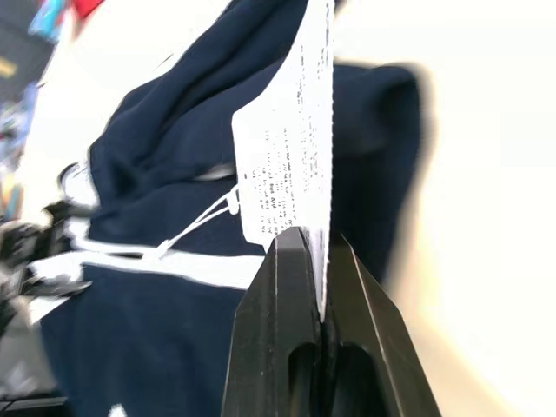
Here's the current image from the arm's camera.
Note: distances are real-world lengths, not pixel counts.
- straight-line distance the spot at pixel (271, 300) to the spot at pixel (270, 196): 6.3 cm
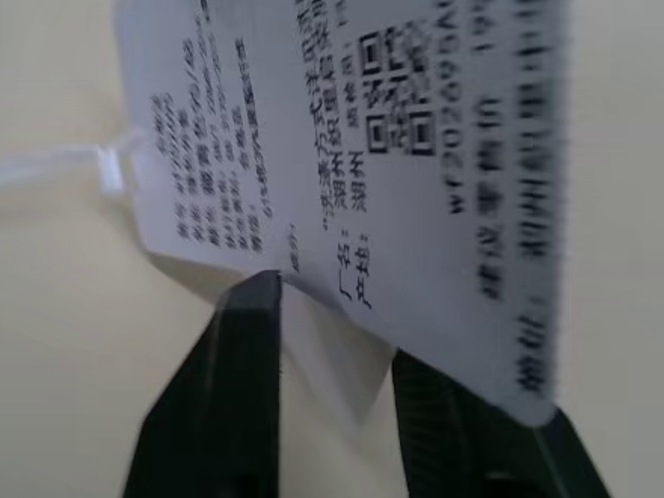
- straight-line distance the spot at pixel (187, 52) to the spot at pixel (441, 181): 6.3 cm
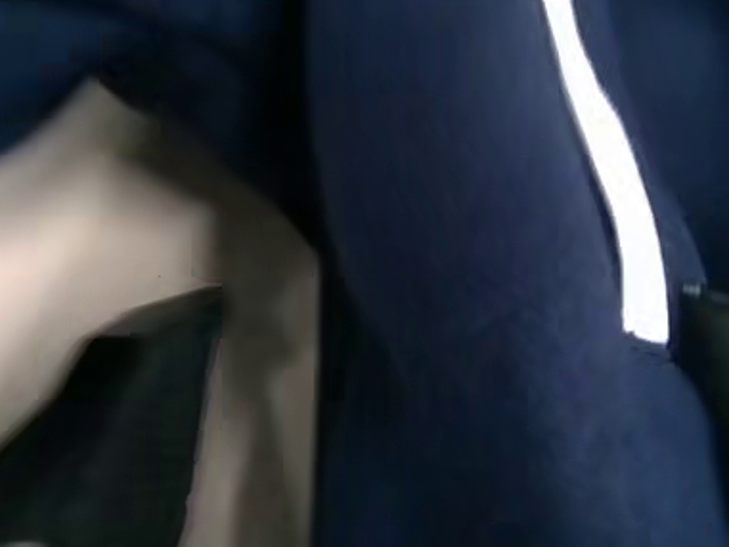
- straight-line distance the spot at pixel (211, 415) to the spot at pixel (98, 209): 3.5 cm
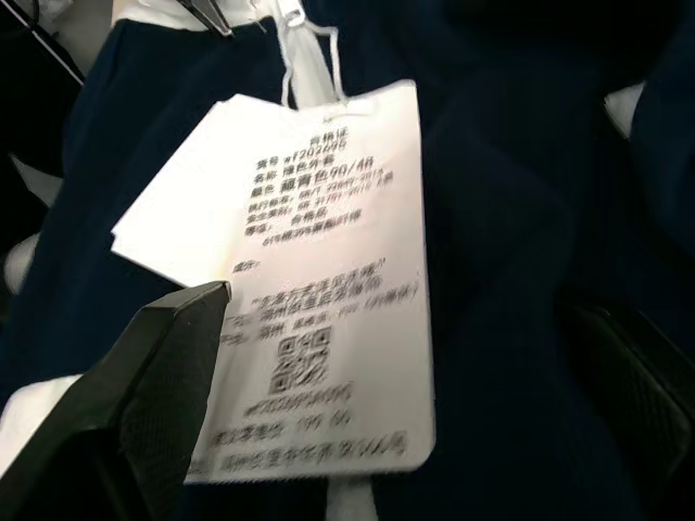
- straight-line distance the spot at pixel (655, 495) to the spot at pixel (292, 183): 10.7 cm
